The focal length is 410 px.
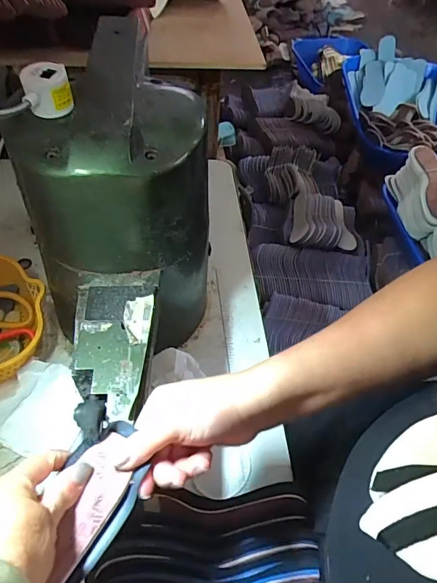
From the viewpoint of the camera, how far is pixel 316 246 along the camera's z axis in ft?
4.661

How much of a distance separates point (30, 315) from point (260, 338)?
0.333m

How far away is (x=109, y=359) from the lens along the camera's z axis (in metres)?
0.392

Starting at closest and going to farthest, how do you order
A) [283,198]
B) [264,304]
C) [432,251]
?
1. [432,251]
2. [264,304]
3. [283,198]

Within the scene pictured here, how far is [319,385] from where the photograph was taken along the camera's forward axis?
1.071 feet

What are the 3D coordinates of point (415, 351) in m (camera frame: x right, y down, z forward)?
(0.157, 0.048, 0.326)

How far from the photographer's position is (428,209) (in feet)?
3.595

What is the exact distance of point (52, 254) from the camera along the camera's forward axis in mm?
455

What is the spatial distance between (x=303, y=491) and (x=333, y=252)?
1.054 meters

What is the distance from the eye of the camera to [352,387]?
33.1 centimetres

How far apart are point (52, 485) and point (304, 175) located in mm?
1457

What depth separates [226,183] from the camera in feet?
2.826

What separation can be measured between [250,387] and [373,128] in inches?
53.18

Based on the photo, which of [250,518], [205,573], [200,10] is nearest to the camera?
[205,573]

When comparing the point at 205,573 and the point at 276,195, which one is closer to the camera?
the point at 205,573

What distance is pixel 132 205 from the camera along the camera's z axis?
389 mm

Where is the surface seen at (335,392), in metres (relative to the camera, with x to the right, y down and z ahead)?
(0.095, 0.082, 0.331)

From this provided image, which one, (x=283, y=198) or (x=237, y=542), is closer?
(x=237, y=542)

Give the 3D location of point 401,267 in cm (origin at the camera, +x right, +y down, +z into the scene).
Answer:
(57.9, -7.5, 129.1)

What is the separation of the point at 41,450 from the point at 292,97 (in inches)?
75.44

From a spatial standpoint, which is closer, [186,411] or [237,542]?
[186,411]

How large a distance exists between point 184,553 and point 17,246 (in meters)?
0.597

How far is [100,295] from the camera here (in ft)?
1.431
